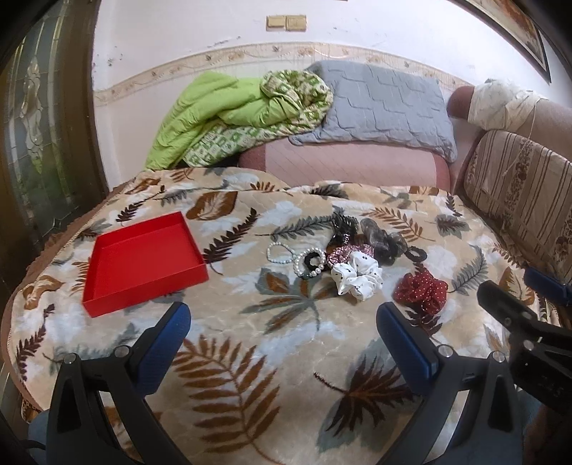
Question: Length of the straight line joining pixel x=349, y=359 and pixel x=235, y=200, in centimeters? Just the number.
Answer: 46.0

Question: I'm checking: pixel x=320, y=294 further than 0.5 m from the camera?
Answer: no

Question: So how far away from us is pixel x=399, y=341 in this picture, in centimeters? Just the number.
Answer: 8.2

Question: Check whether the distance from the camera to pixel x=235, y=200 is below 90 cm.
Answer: yes

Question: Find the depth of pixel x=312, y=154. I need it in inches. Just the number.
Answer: 26.0

